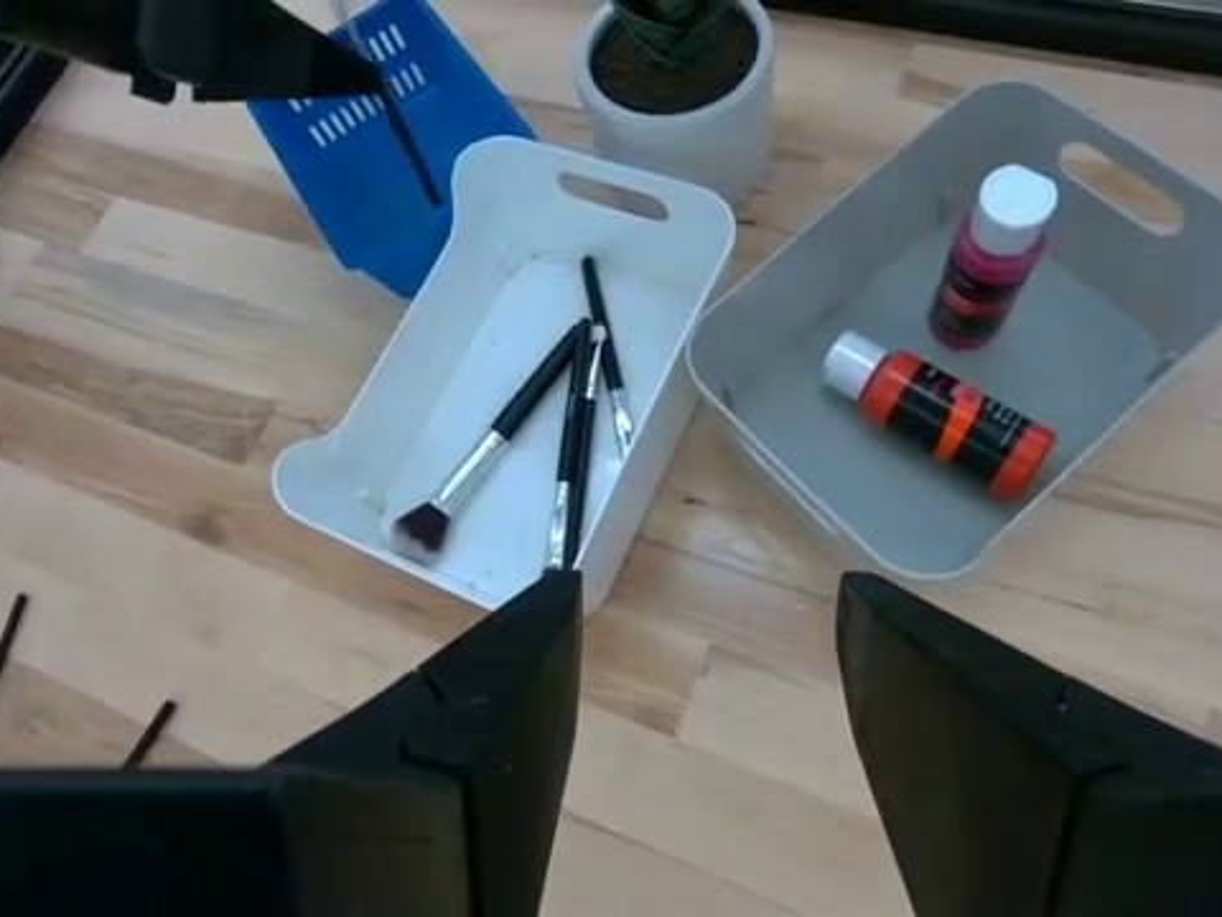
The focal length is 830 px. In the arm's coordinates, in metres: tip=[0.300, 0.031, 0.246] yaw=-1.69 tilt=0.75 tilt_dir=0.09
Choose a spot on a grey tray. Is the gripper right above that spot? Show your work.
Grey tray: pixel (1197, 189)
Spot straight below the gripper: (780, 729)
Error right in the image ≈ 0.173 m
Error up in the image ≈ 0.191 m
Image right, in the arm's axes = (cos(yaw), sin(yaw)) = (cos(-1.69), sin(-1.69)) = (-0.119, -0.993)
Image up, in the arm's axes = (-sin(yaw), cos(yaw)) = (0.993, -0.119)
Move = error right · image right + error up · image up = 0.173 · (-0.119, -0.993) + 0.191 · (0.993, -0.119) = (0.169, -0.195) m
Goal = tip + move = (0.300, 0.031) + (0.169, -0.195) = (0.469, -0.164) m
Length of the move = √(0.169² + (-0.195)²) = 0.258 m
Lined up (within 0.02 m)? 0.258 ≥ 0.02, so no
